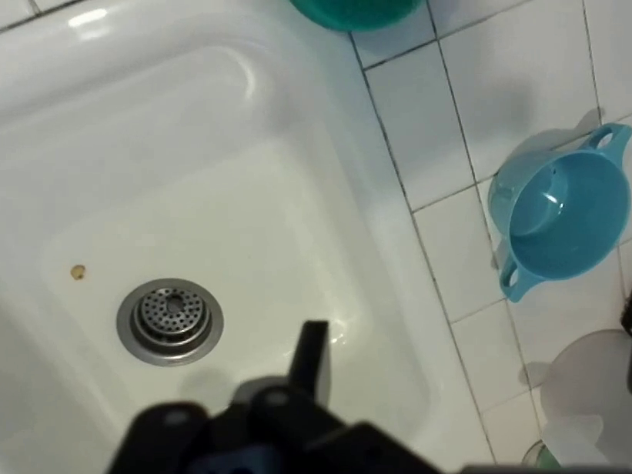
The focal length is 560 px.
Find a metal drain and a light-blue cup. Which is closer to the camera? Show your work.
Metal drain: pixel (168, 318), depth ≈ 63.2 cm
Light-blue cup: pixel (558, 193), depth ≈ 45.6 cm
Comparison: 45.6 < 63.2
Answer: light-blue cup
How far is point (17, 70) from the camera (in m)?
0.329
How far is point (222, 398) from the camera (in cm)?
69.7
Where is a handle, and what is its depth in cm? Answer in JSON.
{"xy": [613, 129], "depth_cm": 39.1}
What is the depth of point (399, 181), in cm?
42.3
